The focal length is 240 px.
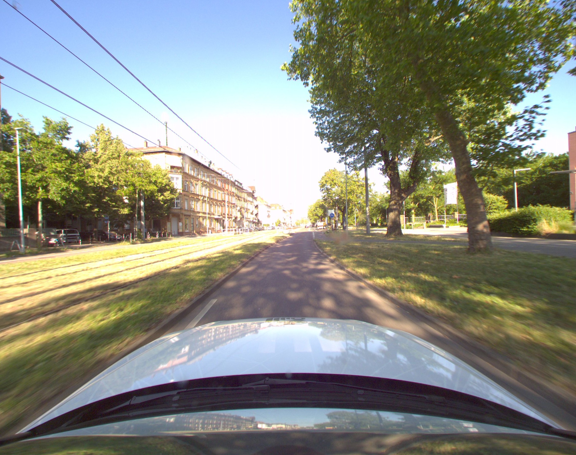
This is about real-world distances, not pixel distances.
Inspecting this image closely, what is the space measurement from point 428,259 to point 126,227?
2038 inches

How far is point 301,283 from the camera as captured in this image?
6576 mm

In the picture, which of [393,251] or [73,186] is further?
[73,186]

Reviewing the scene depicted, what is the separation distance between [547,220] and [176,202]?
48.4 m

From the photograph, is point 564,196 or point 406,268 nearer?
point 406,268

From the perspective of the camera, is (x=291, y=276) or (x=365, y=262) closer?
(x=291, y=276)

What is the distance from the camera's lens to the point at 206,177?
57997 mm

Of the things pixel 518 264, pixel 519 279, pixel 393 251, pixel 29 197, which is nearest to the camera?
pixel 519 279

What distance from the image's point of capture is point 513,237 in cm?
1493

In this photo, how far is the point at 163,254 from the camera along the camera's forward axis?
12170 millimetres

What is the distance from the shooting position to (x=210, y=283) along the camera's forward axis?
5.91 metres

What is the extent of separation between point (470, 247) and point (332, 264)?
497 centimetres

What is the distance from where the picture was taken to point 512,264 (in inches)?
268

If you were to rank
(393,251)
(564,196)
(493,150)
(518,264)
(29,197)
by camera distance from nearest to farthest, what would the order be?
(518,264), (493,150), (393,251), (29,197), (564,196)

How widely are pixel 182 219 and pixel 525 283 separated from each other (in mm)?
48881

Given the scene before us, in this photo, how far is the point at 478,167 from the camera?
9010mm

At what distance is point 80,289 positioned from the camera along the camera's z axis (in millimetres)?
5232

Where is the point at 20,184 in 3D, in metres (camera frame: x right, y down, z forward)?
(-19.01, -2.98, 16.76)

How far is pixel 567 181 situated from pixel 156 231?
7249 cm

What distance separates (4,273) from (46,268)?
1010 millimetres

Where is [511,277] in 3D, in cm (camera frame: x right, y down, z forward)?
(512, 113, 574)

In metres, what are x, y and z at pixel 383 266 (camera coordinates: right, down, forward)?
(3.07, 1.25, 7.99)

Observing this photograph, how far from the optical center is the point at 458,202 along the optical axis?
42978mm
